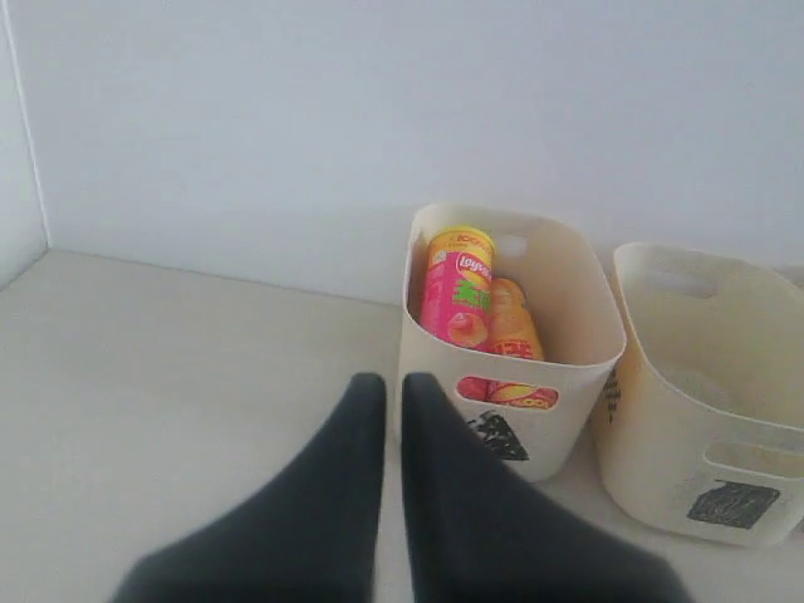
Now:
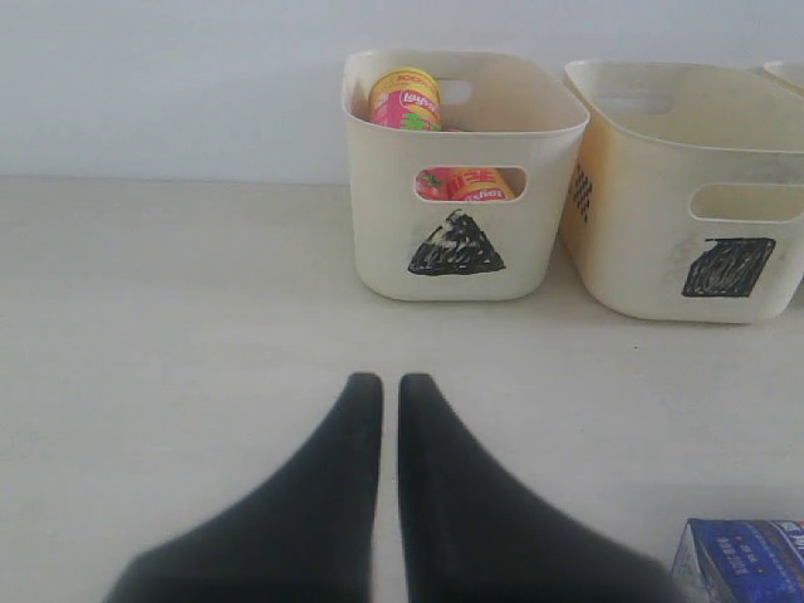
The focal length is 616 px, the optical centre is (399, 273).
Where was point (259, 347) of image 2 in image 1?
hidden
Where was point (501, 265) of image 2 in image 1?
[525, 457]
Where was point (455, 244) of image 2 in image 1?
[485, 435]
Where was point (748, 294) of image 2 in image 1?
[749, 527]
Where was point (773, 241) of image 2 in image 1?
[777, 492]
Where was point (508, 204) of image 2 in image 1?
[538, 412]
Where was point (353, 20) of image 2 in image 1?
[425, 176]
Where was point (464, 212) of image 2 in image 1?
[497, 413]
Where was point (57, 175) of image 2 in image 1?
[139, 260]
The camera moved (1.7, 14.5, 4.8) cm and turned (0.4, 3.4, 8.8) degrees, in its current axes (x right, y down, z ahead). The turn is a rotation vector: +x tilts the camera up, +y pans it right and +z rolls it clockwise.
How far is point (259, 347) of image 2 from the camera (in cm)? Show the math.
Same point in image 1: hidden, so can't triangulate
Estimated depth ≈ 43.9 cm
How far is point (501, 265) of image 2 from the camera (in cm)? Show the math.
Same point in image 1: (525, 457)
Lens distortion: small
Without the rotation = (525, 457) rotated by (-0.4, -3.4, -8.8) degrees = (514, 441)
Disparity in y = 441 − 265 = 176 px
Pixels from centre = 441 − 273 = 168 px
Depth = (focal length × move down − pixels from centre × move ahead) ÷ disparity = (616 × 14.5 − 168 × 4.8) ÷ 176 = (8932 − 806.4) ÷ 176 = 8125.6 ÷ 176 = 46.2 cm
